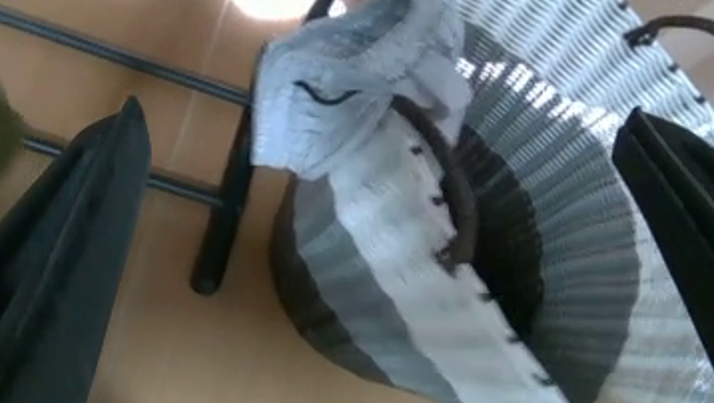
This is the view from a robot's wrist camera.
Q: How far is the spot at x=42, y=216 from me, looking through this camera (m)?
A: 0.129 meters
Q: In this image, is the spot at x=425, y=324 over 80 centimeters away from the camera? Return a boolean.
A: false
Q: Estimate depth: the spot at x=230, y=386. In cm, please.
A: 81.4 centimeters
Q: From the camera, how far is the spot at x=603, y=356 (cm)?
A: 68.3 centimeters
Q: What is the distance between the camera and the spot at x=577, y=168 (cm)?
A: 75.4 centimeters
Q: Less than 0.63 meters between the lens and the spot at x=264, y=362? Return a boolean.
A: false
